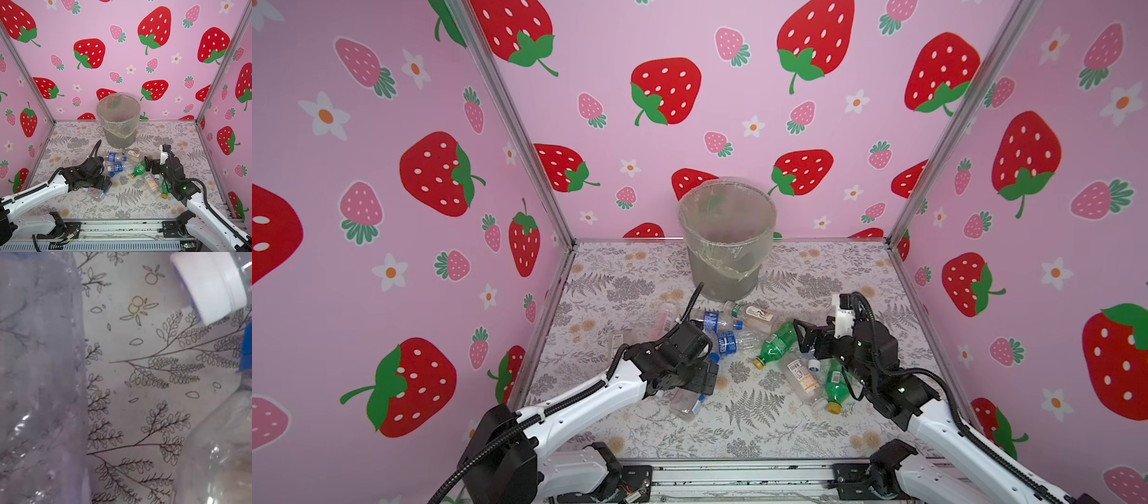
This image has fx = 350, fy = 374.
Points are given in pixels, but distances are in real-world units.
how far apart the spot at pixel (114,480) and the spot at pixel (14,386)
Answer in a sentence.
My estimate is 6 cm.

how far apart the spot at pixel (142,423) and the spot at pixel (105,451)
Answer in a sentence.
My estimate is 2 cm.

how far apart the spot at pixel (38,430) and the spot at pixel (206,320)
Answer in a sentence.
My estimate is 8 cm.

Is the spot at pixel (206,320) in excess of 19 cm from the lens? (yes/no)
no

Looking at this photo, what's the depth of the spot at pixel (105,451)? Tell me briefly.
19 cm.

